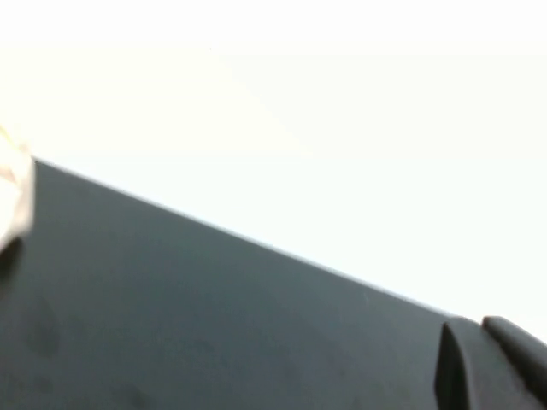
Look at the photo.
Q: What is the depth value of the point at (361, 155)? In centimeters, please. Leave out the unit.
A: 51.3
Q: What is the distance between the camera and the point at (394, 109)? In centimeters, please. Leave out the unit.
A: 49.1
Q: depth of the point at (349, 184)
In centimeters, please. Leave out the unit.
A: 52.9
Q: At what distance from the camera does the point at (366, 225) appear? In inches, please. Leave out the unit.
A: 21.7
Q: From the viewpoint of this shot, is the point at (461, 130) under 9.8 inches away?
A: Nope
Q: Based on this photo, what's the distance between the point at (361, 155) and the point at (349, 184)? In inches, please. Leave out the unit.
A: 1.3
